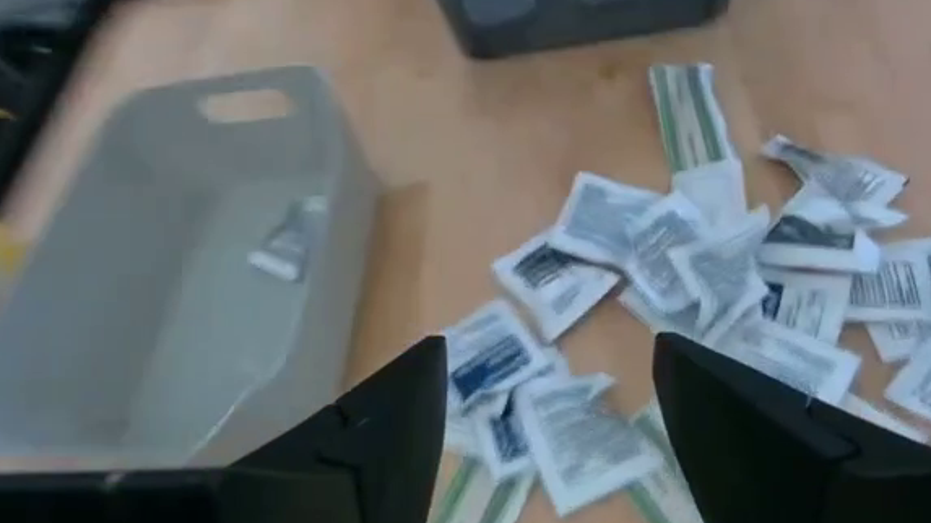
Prompt: Gripper-to-white printed packet seen at x=496, y=354 alignment offset, please. Roughly is fine.
Response: Slide 1 cm to the left and 7 cm down.

Prompt: Range to the white printed packet seen at x=496, y=354? Roughly is fine.
Response: Looks like 25 cm.

